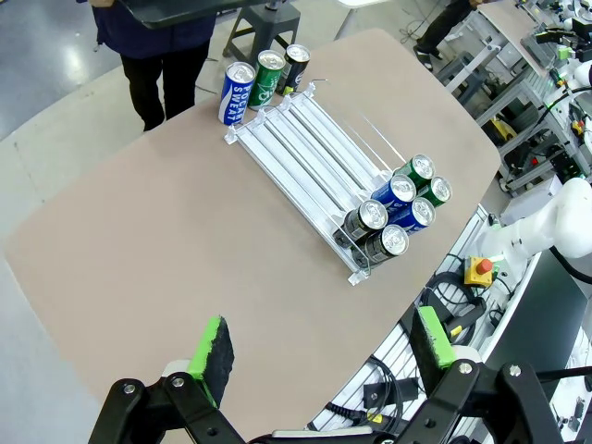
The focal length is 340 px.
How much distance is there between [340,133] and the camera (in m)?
0.720

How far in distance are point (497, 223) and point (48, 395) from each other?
187.0 centimetres

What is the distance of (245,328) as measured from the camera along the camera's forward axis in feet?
1.758

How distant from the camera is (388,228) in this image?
53.1 centimetres

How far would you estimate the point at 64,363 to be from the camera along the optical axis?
1087 millimetres

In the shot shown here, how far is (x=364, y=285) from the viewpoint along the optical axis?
62.7 centimetres

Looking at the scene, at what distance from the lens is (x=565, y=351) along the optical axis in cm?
86.0

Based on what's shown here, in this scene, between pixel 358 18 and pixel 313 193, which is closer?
pixel 313 193

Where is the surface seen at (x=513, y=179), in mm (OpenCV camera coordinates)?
(1620, -344, 2106)

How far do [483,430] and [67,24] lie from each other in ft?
9.793

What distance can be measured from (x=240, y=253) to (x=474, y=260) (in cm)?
66.2

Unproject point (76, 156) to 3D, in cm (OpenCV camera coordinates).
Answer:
(-107.9, -34.2, 138.3)

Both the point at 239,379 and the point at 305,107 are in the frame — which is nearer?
the point at 239,379

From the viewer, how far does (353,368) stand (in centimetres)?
56.8

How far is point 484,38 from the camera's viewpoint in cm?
296.6

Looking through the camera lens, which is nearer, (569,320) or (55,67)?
(569,320)

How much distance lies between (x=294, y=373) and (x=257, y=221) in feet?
0.905
